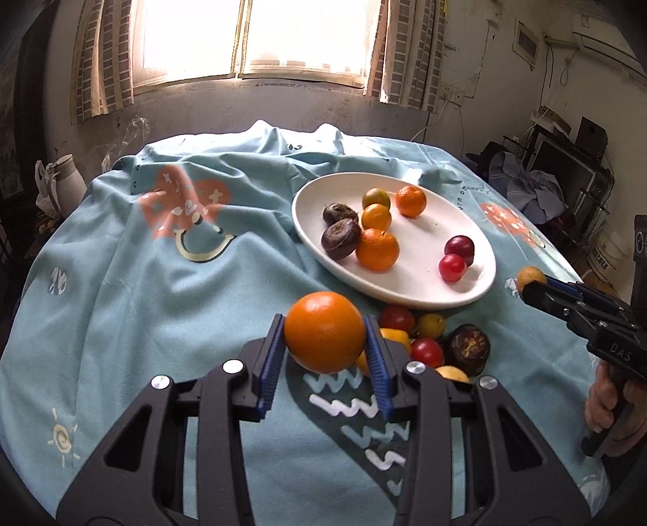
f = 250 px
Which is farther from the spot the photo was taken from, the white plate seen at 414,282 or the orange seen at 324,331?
The white plate
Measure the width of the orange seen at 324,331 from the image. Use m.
0.036 m
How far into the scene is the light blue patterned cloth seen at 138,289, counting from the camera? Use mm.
167 mm
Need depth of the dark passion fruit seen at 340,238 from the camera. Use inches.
9.0 in
